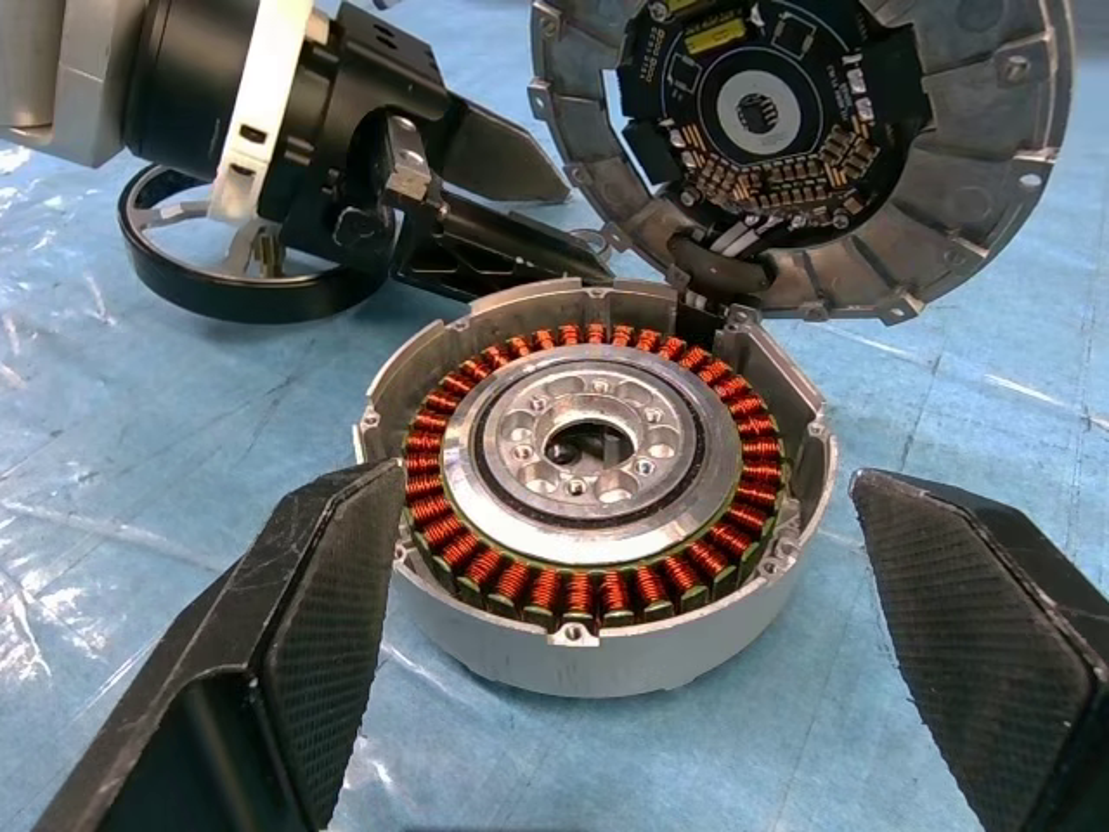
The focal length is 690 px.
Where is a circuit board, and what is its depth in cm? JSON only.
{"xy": [771, 108], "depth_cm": 12.2}
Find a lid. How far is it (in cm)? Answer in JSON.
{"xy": [844, 155], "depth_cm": 12.1}
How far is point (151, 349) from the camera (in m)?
0.222
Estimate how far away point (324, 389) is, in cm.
20.2
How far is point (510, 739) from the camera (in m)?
0.129
